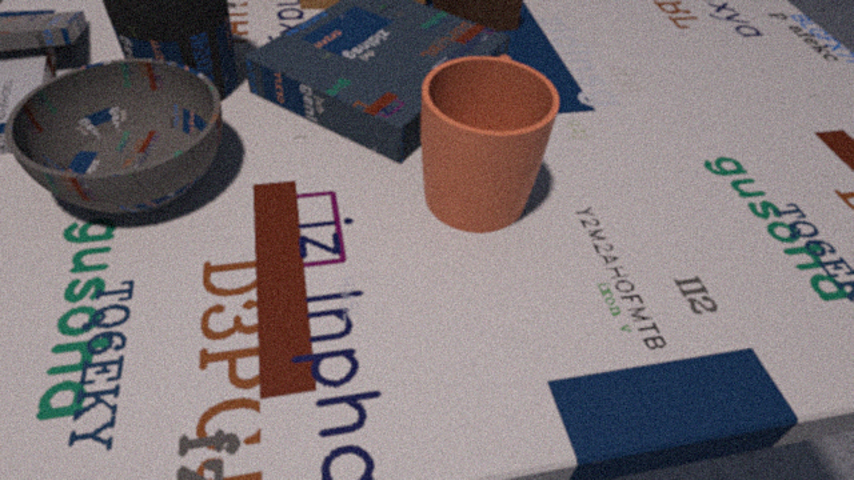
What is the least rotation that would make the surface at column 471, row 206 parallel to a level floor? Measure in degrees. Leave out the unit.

84

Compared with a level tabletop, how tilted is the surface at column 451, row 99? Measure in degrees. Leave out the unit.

87

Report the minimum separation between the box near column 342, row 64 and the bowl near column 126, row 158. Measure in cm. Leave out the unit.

4.8

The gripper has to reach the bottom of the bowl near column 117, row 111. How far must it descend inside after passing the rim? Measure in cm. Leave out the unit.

3.7

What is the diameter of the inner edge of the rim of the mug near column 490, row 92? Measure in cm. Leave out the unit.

6.5

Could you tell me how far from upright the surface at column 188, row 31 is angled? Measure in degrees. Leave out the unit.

2

